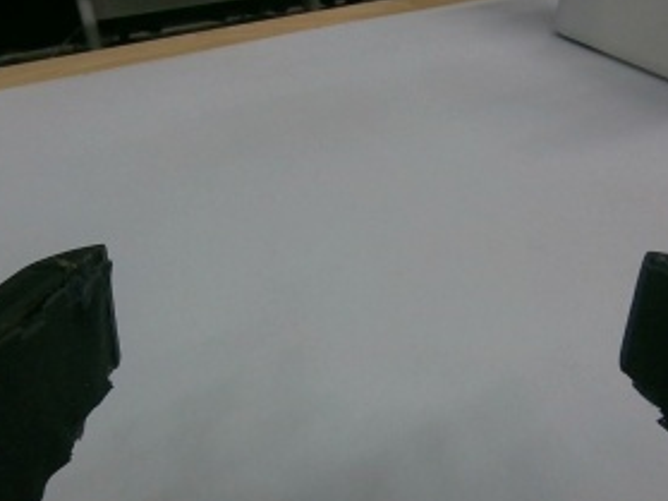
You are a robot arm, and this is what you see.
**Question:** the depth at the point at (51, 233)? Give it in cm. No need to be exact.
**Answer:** 24 cm

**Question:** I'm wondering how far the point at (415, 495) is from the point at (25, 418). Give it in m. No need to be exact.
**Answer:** 0.13 m

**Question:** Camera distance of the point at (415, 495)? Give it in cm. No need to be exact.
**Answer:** 16 cm

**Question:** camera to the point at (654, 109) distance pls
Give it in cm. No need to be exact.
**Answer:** 36 cm

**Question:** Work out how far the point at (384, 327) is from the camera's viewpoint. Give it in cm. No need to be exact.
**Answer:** 21 cm

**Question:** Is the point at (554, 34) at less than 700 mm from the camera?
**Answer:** yes

